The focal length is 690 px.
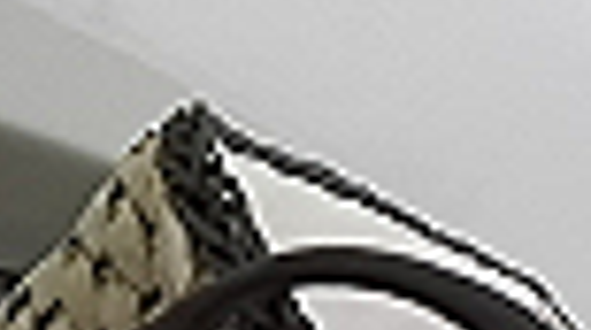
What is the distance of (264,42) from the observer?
0.422 metres

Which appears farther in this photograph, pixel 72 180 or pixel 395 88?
pixel 395 88

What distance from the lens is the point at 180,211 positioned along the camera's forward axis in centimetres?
19.5

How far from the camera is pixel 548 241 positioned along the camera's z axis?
91.8 centimetres

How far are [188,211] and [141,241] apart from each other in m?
0.017

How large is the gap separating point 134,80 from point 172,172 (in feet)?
0.658

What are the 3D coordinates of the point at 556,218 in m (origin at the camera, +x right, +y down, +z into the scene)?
(0.307, 0.062, 0.874)

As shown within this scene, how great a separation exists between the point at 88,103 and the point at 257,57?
4.29 inches

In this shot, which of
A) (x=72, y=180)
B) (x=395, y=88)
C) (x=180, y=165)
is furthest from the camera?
(x=395, y=88)

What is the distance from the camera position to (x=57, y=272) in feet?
0.711

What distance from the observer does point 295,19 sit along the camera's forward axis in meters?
0.422

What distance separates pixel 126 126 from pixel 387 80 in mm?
200

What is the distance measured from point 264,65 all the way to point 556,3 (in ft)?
0.833

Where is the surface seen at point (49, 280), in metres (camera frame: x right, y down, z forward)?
(-0.079, 0.037, 0.217)

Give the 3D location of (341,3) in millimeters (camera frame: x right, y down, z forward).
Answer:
(28, -101, 432)

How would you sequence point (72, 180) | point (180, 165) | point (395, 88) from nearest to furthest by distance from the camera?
point (180, 165)
point (72, 180)
point (395, 88)

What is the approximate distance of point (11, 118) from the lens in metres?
0.361

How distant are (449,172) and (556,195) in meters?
0.227

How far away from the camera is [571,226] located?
3.016 feet

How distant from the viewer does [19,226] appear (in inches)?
16.55

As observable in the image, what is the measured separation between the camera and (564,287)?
109.4cm
